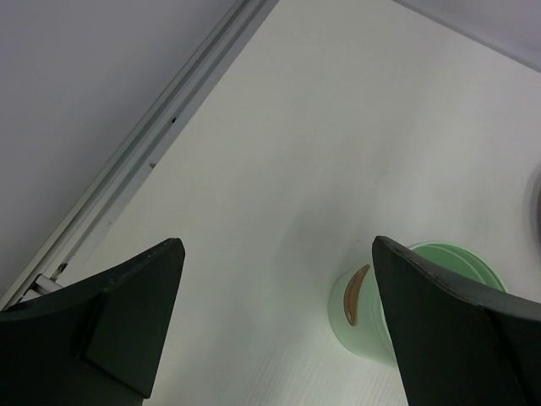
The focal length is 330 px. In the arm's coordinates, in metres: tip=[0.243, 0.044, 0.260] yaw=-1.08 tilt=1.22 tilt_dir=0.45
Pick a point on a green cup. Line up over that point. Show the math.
Green cup: pixel (356, 309)
Going straight down, the gripper lands at: (255, 292)
Error right in the picture ≈ 0.085 m
Error up in the picture ≈ -0.022 m
Picture right, in the arm's axes = (cos(yaw), sin(yaw)) = (cos(-1.08), sin(-1.08)) = (0.471, -0.882)
Picture up, in the arm's axes = (-sin(yaw), cos(yaw)) = (0.882, 0.471)
Move = error right × picture right + error up × picture up = 0.085 × (0.471, -0.882) + (-0.022) × (0.882, 0.471) = (0.021, -0.085) m
Goal = tip + move = (0.243, 0.044) + (0.021, -0.085) = (0.264, -0.041) m
Distance to move = √(0.021² + (-0.085)²) = 0.088 m
Already lined up (within 0.02 m)? 0.088 ≥ 0.02, so no
